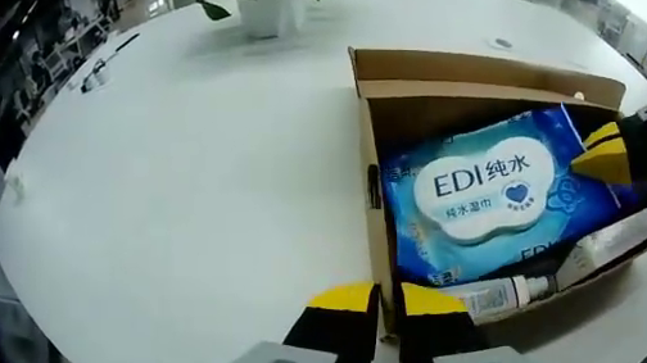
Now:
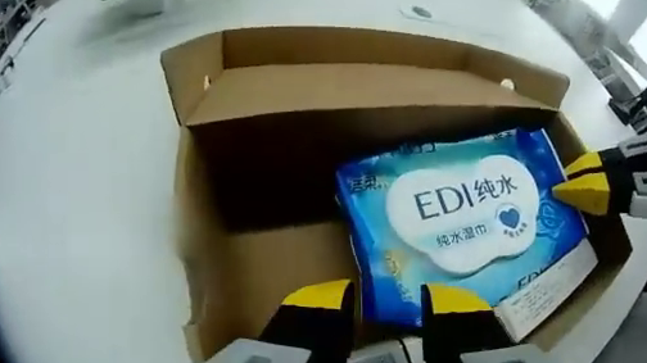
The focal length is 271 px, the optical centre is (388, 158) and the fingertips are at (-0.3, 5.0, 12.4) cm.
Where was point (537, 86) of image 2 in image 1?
[600, 94]
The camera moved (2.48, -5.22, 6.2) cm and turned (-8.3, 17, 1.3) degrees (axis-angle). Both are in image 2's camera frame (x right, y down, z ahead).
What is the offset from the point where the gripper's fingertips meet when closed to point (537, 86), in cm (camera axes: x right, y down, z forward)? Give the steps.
Match in image 1: (600, 94)
Lens distortion: too large to triangulate
Estimated depth ≈ 24.6 cm
Right of the camera ≈ 15.5 cm
Down from the camera ≈ -7.6 cm
From the fingertips = (right, down, depth) - fingertips = (15.5, -7.6, 24.6) - (-0.3, 5.0, 12.4) = (15.8, -12.6, 12.2) cm
Between the fingers? no
